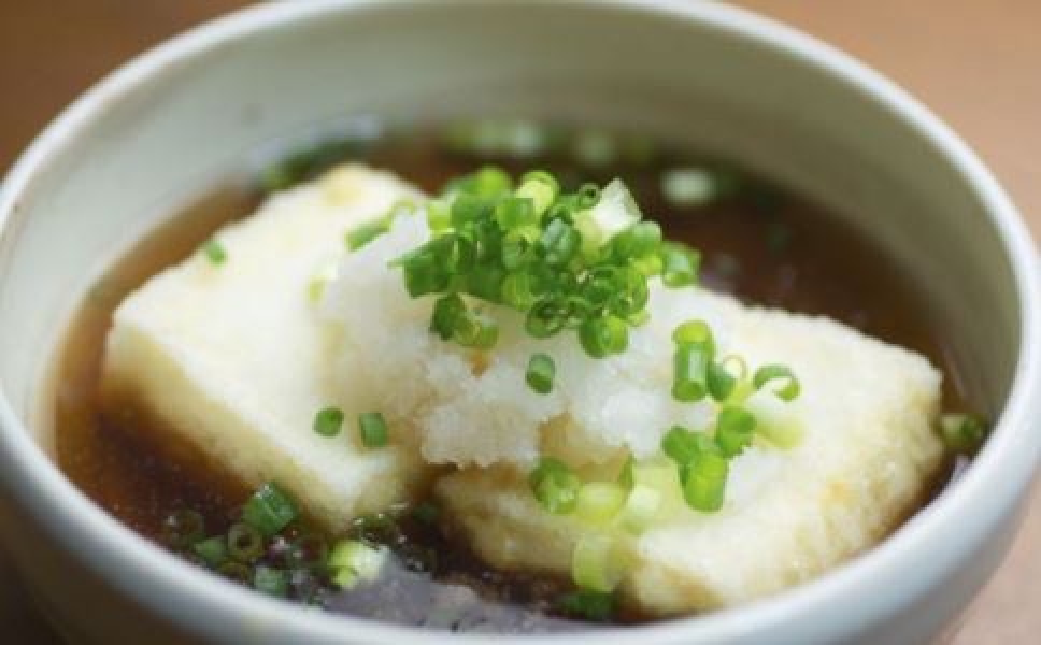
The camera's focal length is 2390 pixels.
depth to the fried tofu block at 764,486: 0.264 metres.
